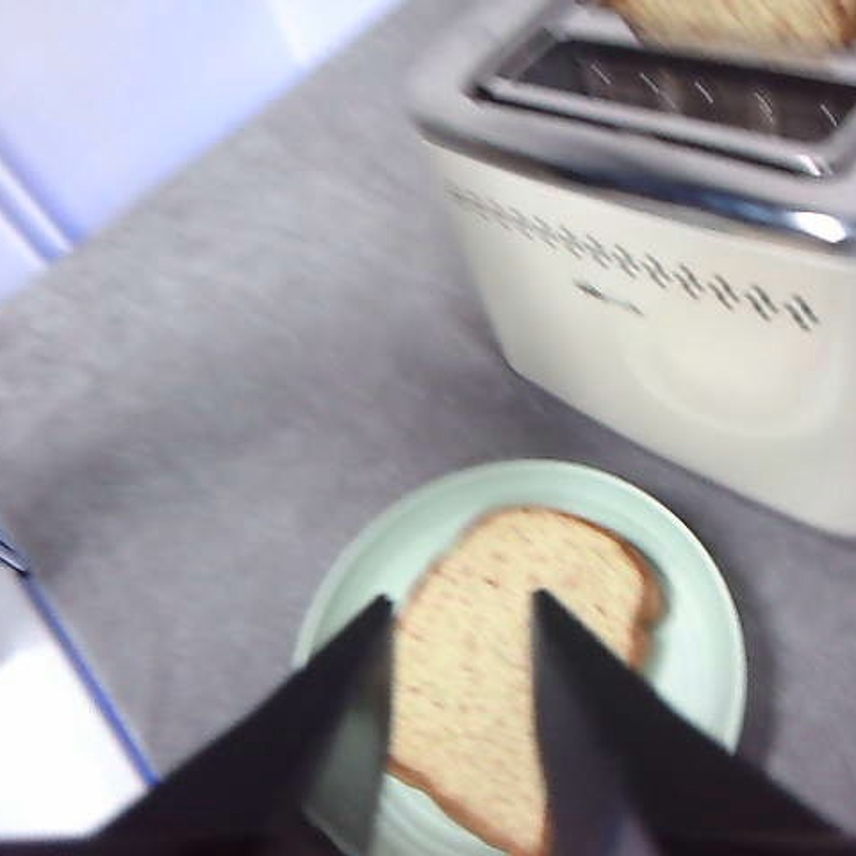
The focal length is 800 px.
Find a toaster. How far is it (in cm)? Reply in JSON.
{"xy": [739, 250], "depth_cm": 25.8}
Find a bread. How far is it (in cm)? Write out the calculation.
Position in the image: (462, 744)
Opposite edges: (437, 803), (580, 520)
Size in pixels = √((580 - 437)² + (803 - 520)²) = 317 px
Real size ≈ 13.9 cm
Depth = focal length · real size / size in pixels = 800 · 13.9 / 317 = 35.1 cm
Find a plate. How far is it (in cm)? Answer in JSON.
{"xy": [696, 667], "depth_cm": 34.2}
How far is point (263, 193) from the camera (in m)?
0.711
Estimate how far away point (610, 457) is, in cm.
43.0
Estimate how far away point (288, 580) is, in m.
0.442
